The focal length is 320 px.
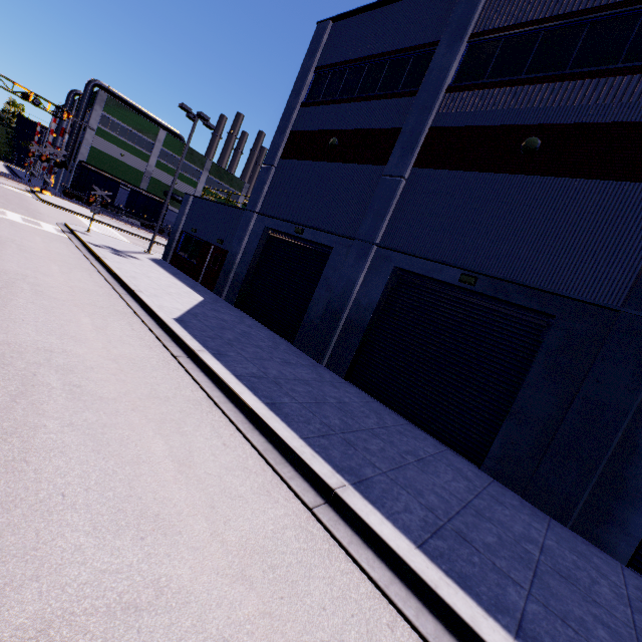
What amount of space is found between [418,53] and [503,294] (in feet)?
33.6

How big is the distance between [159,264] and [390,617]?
822 inches

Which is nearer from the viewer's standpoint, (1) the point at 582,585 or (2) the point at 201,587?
(2) the point at 201,587

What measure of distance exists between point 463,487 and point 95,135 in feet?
190

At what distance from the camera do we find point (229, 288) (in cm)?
1734

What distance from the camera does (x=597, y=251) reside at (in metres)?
7.80

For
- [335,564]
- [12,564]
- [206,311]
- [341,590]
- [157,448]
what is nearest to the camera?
[12,564]

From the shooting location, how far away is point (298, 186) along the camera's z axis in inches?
602

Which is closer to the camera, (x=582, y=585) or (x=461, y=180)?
(x=582, y=585)

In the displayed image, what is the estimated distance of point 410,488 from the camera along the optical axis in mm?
5902

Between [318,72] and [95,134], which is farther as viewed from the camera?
[95,134]

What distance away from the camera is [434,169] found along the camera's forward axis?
10945mm

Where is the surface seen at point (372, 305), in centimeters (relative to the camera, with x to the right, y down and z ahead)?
(185, -56, 1149)

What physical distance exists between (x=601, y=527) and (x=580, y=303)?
4.95 meters

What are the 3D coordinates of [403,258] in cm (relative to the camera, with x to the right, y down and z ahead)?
(285, -216, 1106)

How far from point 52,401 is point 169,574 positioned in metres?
3.12

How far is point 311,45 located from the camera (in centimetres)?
1636

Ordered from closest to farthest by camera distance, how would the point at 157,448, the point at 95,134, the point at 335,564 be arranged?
the point at 335,564 → the point at 157,448 → the point at 95,134

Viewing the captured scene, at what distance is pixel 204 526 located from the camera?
3.65 meters

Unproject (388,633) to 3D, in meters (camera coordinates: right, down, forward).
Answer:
(0.70, 3.24, 3.33)

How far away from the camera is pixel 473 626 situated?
11.5ft

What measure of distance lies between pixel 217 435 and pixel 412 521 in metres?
3.40

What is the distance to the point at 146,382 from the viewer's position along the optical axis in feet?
20.2
